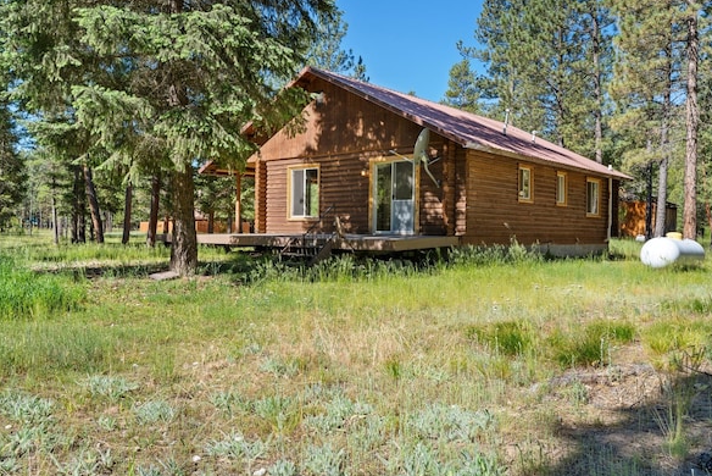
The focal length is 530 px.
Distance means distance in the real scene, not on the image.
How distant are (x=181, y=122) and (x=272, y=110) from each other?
2.07m

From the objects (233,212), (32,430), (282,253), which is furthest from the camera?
(233,212)

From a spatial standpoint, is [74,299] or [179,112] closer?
[74,299]

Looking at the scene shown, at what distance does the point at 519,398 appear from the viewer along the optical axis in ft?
11.9

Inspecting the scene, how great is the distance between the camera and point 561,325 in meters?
5.70

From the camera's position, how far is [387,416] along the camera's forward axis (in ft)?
10.4

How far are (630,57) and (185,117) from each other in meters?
14.9

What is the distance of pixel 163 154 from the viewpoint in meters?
8.64

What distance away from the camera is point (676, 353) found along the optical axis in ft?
14.9

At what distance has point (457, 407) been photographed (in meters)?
3.29

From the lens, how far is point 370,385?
3.79 metres

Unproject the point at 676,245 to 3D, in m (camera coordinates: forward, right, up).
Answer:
(11.32, 6.89, -0.17)

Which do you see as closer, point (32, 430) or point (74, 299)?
point (32, 430)

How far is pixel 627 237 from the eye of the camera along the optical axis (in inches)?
1405

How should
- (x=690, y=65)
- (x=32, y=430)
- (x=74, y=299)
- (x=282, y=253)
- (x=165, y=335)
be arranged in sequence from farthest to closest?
(x=690, y=65) → (x=282, y=253) → (x=74, y=299) → (x=165, y=335) → (x=32, y=430)

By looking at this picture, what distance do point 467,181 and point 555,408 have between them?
32.7 ft

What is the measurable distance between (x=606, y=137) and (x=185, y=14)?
30593 millimetres

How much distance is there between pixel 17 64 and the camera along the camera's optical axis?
28.1 feet

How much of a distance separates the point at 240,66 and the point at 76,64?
247 cm

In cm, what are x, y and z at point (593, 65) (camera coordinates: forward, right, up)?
(2770, 1250, 910)

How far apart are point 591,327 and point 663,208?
78.2 ft

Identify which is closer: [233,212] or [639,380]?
[639,380]

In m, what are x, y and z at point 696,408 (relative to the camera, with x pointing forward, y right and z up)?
(3.40, 2.20, -1.10)
